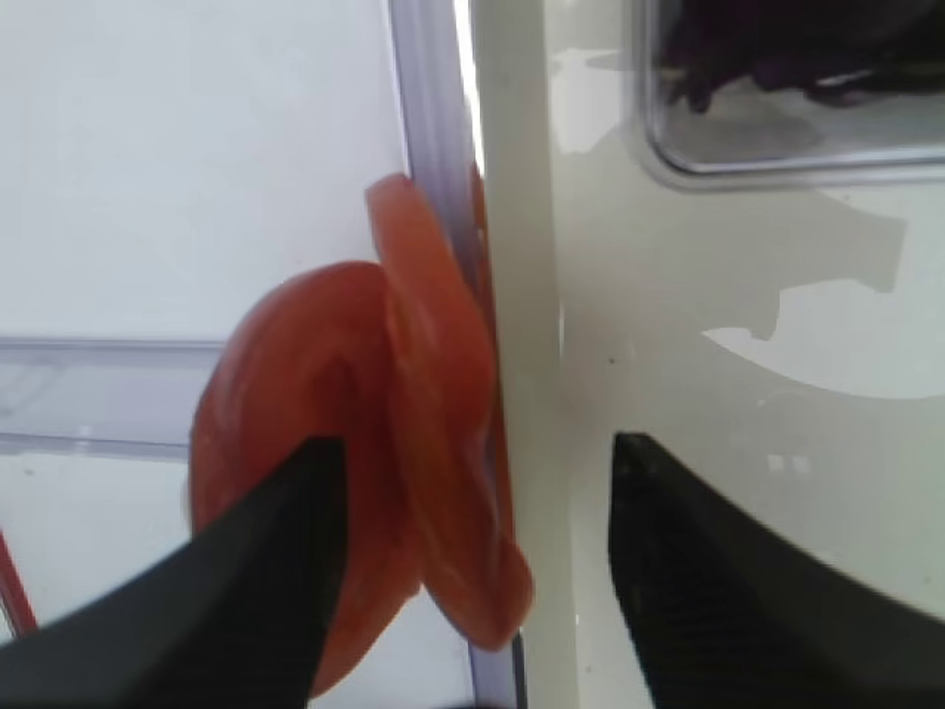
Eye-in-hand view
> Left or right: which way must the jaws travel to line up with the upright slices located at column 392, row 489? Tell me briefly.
Easy: left.
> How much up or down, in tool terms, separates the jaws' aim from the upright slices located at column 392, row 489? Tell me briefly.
Approximately 0.5 inches down.
